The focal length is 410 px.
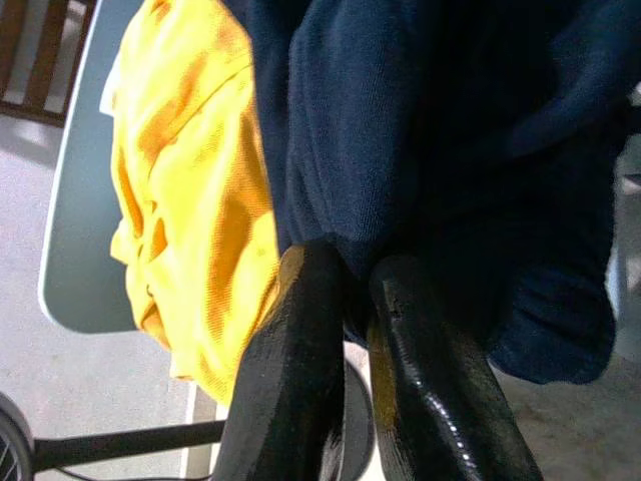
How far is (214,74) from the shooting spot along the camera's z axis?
19.9 centimetres

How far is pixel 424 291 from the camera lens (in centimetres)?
7.2

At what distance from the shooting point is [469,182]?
10.7cm

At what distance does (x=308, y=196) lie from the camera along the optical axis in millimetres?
112

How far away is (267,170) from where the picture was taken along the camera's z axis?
0.157 metres

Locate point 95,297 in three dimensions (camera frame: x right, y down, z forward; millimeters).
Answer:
(-189, 45, 339)

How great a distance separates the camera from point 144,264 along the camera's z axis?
0.243 meters

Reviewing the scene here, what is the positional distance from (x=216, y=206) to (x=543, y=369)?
0.139m

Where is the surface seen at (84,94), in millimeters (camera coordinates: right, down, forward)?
(-205, -129, 349)

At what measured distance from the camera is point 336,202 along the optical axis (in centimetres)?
9.4

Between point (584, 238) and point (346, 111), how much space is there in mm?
76

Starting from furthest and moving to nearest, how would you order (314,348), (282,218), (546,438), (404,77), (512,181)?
(546,438), (282,218), (512,181), (404,77), (314,348)

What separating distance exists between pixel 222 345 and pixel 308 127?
0.105 metres

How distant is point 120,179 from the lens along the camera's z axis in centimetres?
26.0

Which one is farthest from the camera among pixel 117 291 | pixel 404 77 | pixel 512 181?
pixel 117 291

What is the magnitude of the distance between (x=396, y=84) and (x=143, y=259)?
0.666 feet

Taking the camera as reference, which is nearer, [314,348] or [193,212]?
[314,348]

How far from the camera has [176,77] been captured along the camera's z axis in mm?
213

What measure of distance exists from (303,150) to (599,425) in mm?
670

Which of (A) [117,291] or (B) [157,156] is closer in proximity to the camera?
(B) [157,156]

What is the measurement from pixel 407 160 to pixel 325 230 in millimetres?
28

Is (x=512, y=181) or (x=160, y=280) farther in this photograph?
(x=160, y=280)

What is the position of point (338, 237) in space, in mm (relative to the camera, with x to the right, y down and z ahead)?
(4, -1, 92)
